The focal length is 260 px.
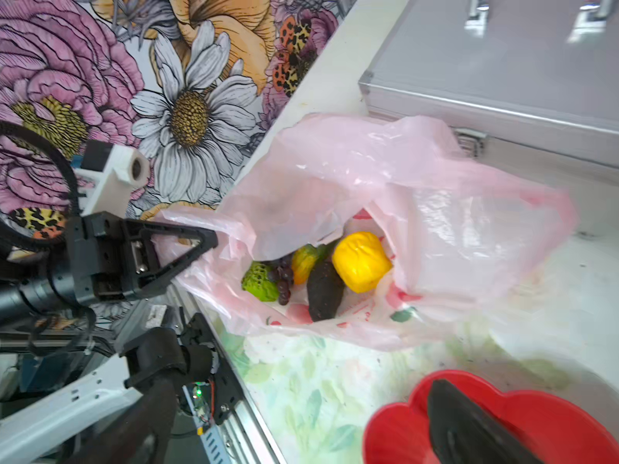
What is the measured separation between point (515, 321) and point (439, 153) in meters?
0.207

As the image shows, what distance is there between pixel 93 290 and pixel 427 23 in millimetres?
378

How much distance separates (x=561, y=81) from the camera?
0.651 feet

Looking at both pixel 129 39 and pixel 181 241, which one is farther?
pixel 129 39

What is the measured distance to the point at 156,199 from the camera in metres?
0.579

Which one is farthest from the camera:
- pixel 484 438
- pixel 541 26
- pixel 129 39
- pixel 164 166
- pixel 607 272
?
pixel 164 166

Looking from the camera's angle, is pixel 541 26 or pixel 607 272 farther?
pixel 607 272

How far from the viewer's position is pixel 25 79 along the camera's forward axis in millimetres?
377

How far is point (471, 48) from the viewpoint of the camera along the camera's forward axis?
239 mm

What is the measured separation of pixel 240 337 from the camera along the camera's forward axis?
1.531 ft

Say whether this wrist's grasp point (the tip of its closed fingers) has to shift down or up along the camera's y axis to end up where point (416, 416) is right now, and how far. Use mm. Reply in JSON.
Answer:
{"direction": "down", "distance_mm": 134}

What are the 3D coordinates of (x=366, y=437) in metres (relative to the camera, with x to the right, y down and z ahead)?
(0.062, 0.211, 0.280)

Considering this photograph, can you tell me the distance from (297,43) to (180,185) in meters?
0.403

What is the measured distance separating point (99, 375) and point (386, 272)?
1.409 feet

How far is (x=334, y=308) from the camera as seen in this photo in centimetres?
38.0

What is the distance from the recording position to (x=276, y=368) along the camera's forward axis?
1.357 ft

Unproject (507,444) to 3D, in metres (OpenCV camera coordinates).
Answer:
(0.049, 0.049, 0.064)

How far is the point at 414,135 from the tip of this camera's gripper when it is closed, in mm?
214

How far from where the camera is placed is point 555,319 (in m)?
0.276

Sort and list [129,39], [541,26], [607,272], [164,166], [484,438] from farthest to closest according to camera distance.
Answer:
[164,166]
[129,39]
[607,272]
[541,26]
[484,438]

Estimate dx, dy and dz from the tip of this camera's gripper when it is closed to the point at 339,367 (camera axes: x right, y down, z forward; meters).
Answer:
(0.044, 0.127, 0.273)

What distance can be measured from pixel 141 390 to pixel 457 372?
40.6cm

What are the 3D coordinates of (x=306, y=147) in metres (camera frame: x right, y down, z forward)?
(-0.005, -0.095, 0.321)

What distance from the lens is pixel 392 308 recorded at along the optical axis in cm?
26.5

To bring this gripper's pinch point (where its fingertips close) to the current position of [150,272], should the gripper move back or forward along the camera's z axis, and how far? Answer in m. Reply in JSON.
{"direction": "forward", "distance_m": 0.134}

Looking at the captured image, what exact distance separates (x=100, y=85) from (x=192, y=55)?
16.3 centimetres

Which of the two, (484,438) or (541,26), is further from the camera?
(541,26)
